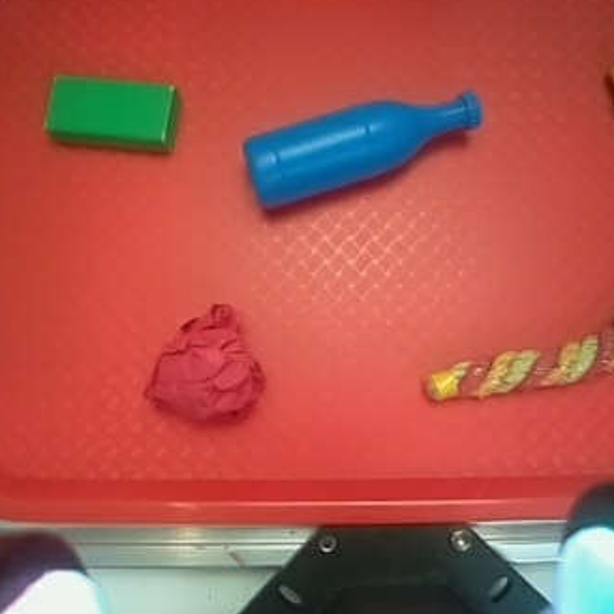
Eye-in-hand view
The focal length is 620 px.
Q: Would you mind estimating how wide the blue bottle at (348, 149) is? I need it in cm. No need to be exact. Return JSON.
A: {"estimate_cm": 3}
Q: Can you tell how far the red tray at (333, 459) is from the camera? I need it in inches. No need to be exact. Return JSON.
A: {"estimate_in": 11}
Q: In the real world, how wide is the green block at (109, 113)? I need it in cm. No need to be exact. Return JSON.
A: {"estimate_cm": 3}
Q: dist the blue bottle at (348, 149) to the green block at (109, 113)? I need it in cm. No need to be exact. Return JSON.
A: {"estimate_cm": 11}
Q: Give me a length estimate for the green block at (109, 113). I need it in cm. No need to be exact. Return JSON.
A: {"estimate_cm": 6}
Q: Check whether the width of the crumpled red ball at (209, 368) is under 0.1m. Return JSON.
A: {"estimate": true}
